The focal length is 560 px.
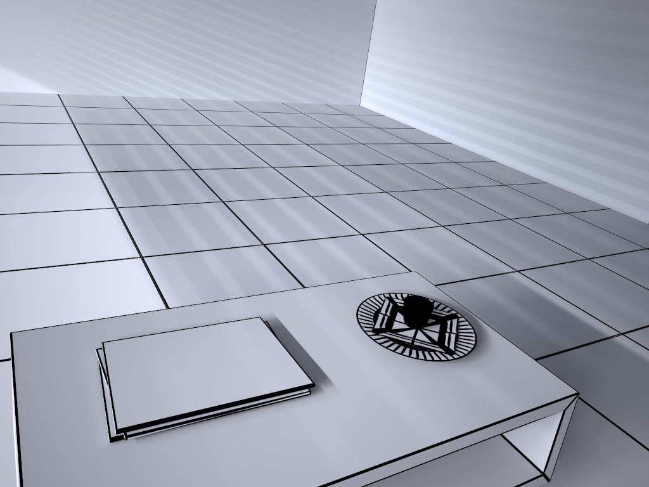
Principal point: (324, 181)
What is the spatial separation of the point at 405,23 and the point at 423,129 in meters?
1.25

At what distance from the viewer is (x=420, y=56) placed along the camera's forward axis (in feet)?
20.3

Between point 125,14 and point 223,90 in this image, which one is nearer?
point 125,14

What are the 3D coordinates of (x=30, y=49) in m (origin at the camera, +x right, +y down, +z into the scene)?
(-2.73, -1.23, 5.19)

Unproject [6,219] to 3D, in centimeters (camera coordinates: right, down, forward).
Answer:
(-154, 19, 270)

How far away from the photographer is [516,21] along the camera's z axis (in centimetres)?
503

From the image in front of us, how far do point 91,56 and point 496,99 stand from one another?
393 centimetres

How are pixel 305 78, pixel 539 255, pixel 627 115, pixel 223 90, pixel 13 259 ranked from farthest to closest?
1. pixel 305 78
2. pixel 223 90
3. pixel 627 115
4. pixel 539 255
5. pixel 13 259

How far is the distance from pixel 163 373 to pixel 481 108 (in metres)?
4.77

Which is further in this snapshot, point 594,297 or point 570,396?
point 594,297

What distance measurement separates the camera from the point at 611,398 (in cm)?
202

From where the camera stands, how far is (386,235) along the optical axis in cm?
318

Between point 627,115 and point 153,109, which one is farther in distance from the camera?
point 153,109

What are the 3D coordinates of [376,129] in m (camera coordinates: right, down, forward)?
(0.55, -0.55, 5.93)

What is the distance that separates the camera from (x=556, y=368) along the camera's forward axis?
2149mm

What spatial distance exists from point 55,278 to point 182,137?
240cm

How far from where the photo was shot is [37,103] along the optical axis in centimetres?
497

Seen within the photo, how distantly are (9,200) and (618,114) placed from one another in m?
4.15

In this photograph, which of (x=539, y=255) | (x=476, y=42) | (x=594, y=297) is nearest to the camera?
(x=594, y=297)

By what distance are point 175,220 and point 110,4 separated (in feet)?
11.0

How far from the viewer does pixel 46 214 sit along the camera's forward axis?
2.82 meters

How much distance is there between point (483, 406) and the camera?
1.27 metres

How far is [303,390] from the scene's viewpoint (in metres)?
1.21
